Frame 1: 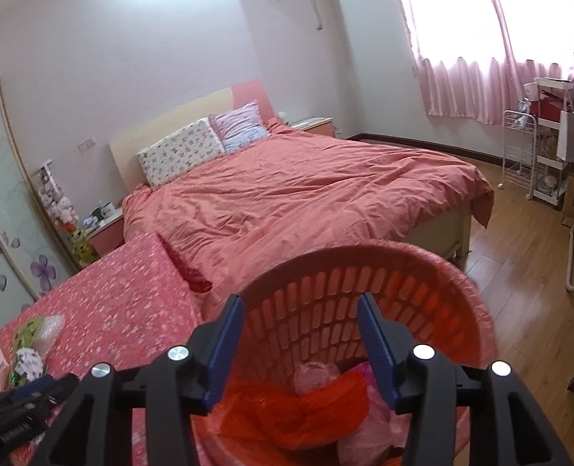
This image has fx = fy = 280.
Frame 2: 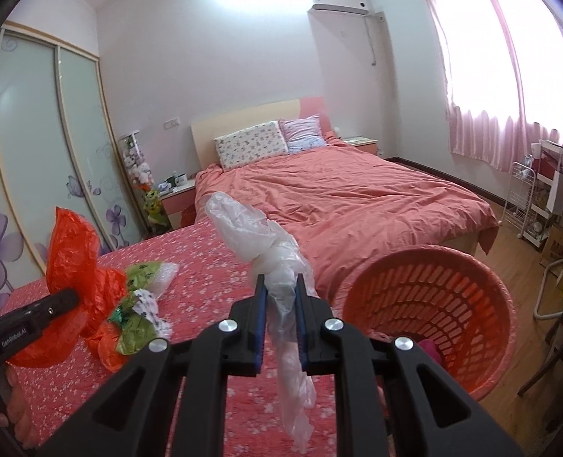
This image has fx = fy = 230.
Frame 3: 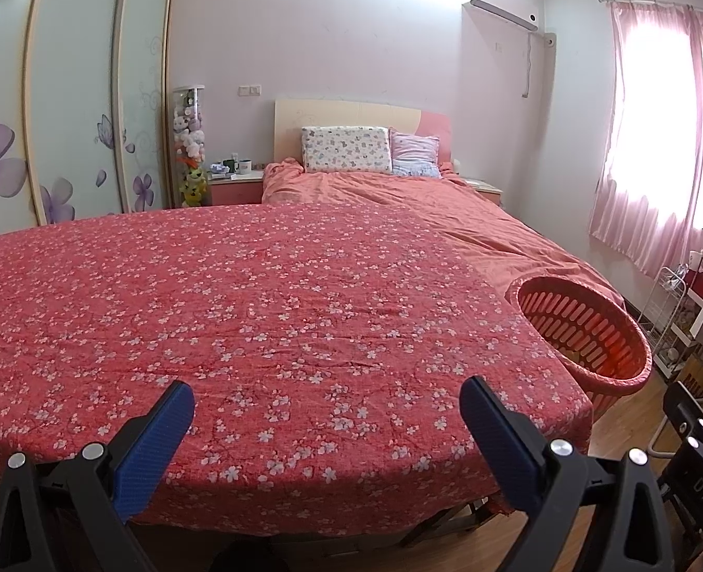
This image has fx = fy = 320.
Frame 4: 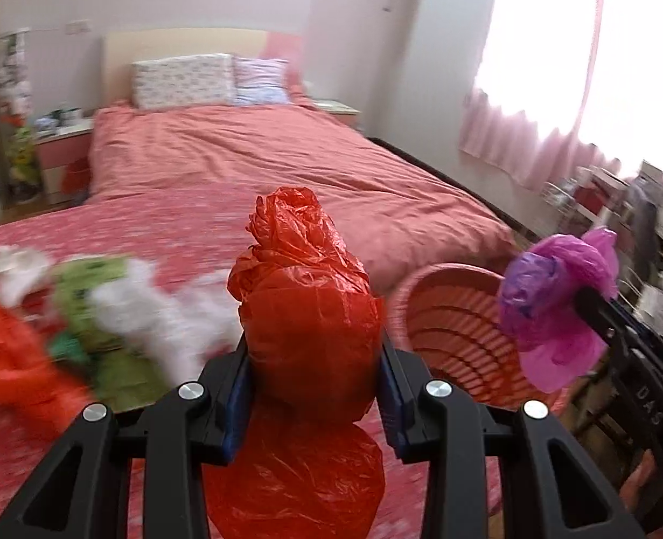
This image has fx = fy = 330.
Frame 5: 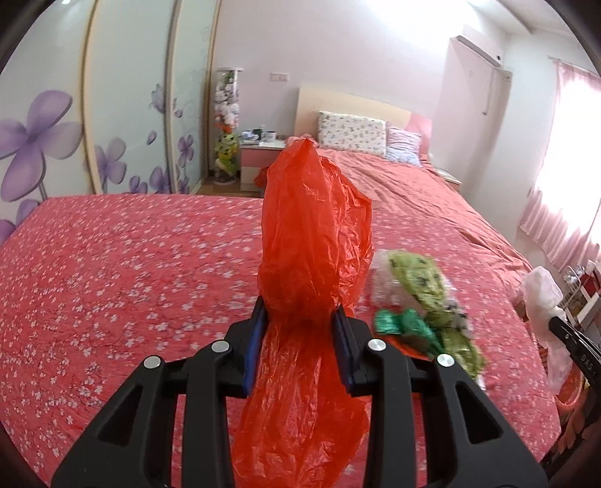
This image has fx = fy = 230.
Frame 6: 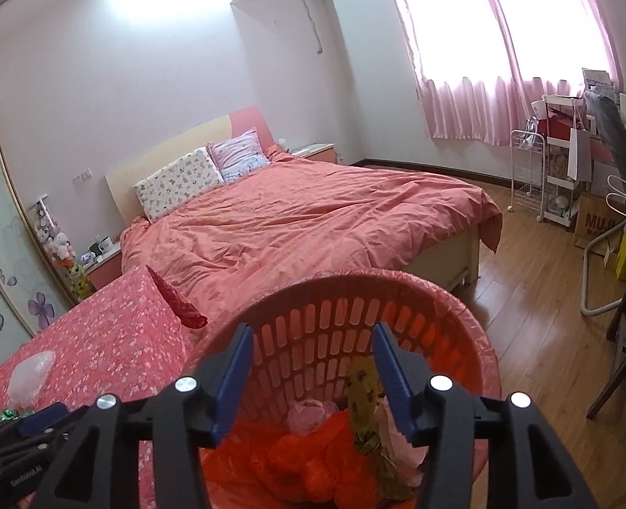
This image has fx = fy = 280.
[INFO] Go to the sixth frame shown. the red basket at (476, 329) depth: 194 mm.
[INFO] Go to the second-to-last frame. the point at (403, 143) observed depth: 2075 mm.
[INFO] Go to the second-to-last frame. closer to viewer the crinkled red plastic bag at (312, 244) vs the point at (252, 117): The crinkled red plastic bag at (312, 244).
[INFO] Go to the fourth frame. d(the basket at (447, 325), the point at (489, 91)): 2481 mm.
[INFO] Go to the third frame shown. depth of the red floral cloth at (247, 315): 330 mm.
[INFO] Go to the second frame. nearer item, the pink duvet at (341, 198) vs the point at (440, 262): The point at (440, 262).
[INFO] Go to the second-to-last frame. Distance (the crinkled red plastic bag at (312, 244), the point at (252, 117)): 2385 mm.
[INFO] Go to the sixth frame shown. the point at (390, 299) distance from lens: 292 mm.
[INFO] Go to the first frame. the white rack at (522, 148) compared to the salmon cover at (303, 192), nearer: The salmon cover.
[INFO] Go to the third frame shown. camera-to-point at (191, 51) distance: 1800 mm.
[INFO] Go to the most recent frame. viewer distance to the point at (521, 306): 981 mm.
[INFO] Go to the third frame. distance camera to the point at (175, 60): 1796 mm.
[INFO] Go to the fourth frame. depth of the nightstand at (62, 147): 1411 mm.
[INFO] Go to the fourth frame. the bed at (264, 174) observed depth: 1204 mm.
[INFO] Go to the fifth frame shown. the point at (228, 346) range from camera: 74 mm.
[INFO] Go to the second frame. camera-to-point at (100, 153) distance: 1619 mm.
